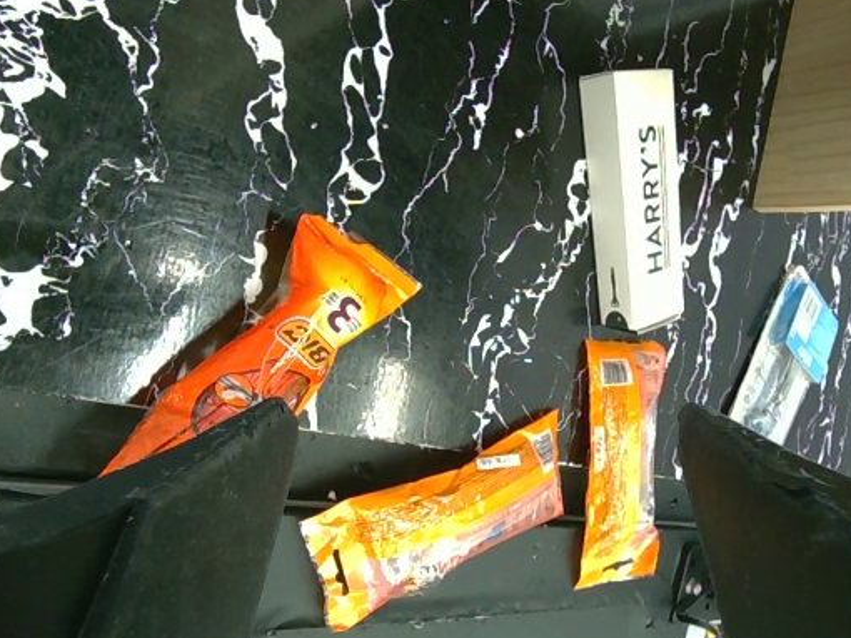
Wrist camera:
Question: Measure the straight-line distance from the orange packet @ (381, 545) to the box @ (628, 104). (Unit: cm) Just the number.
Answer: 30

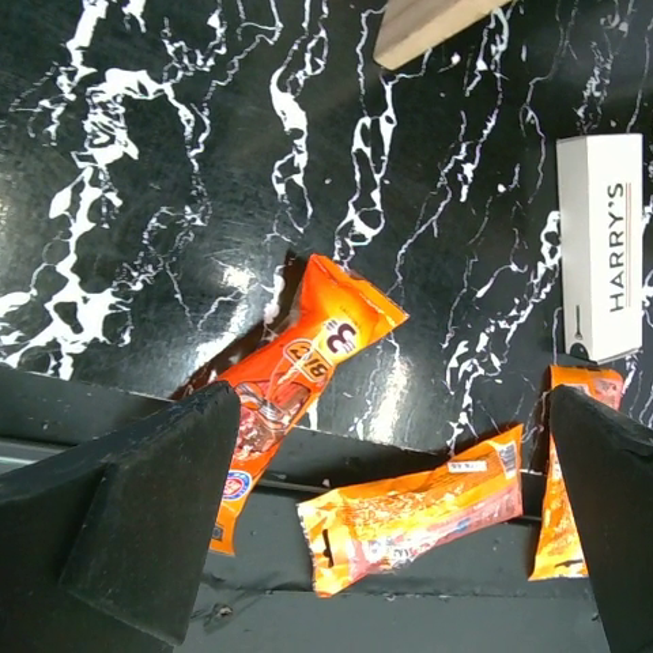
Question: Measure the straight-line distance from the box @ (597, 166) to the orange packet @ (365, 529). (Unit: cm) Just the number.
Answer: 30

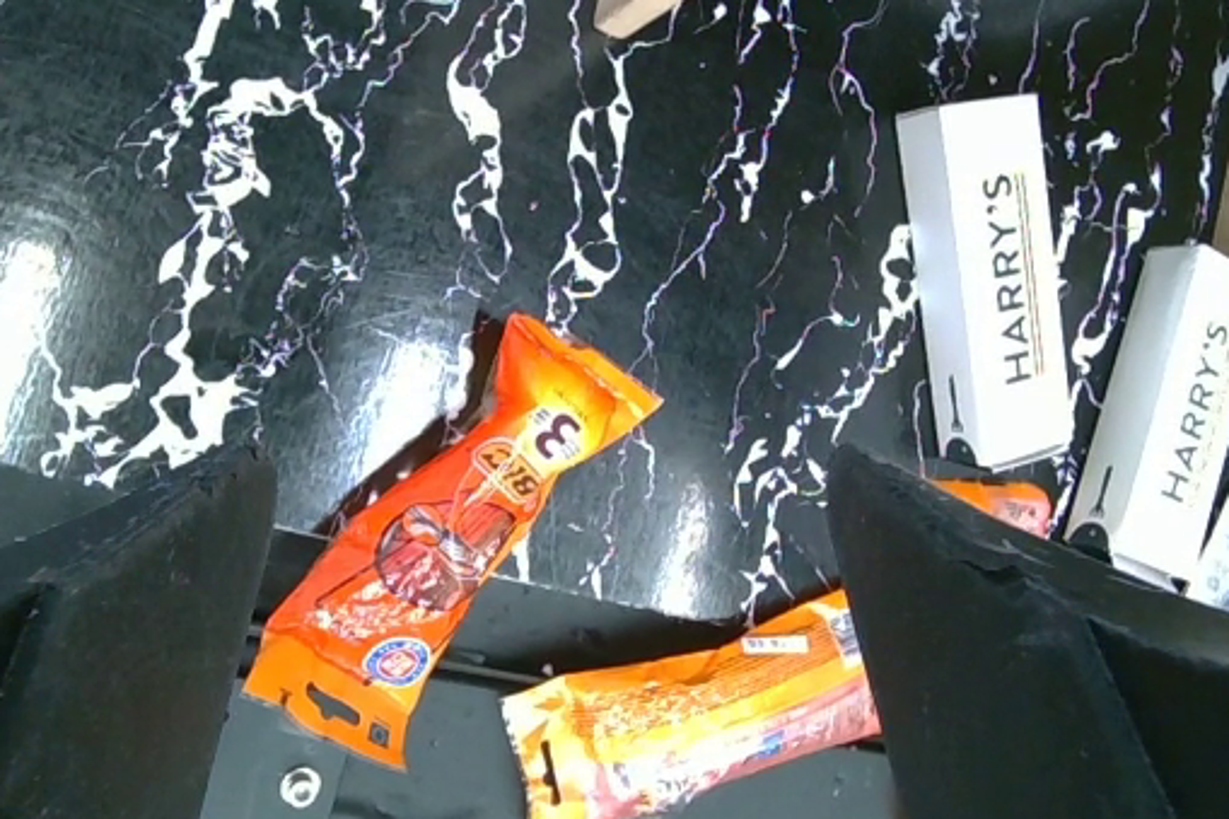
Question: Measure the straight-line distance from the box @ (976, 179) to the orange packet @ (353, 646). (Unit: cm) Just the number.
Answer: 33

